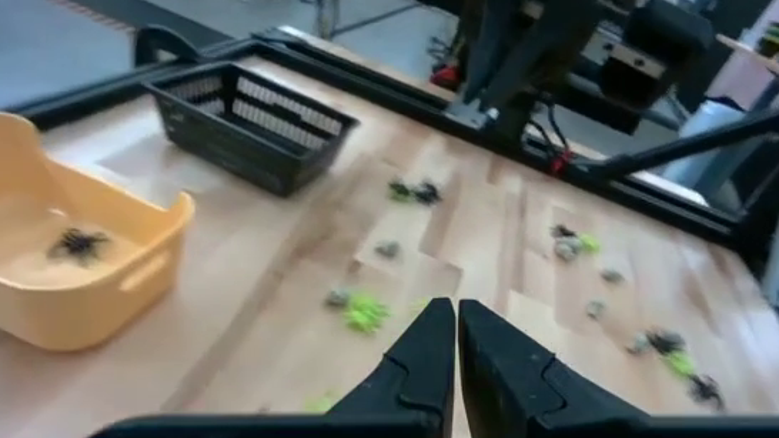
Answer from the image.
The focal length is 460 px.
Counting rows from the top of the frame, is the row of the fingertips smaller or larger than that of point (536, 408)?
smaller

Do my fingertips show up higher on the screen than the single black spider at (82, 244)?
no

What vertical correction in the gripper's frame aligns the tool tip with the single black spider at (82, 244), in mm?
47 millimetres down

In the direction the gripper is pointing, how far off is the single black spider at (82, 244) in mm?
172 millimetres

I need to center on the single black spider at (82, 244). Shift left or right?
left

